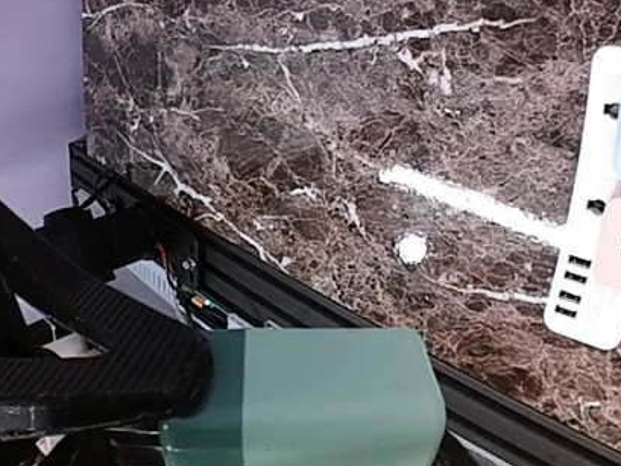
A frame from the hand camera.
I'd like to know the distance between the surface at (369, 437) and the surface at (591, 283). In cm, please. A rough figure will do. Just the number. 23
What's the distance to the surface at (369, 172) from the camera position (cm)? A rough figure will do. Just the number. 36
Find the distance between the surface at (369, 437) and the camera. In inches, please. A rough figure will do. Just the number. 3
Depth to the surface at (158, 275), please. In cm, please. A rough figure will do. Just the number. 61
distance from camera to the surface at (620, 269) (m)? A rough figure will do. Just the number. 0.20
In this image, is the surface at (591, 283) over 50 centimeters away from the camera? No.
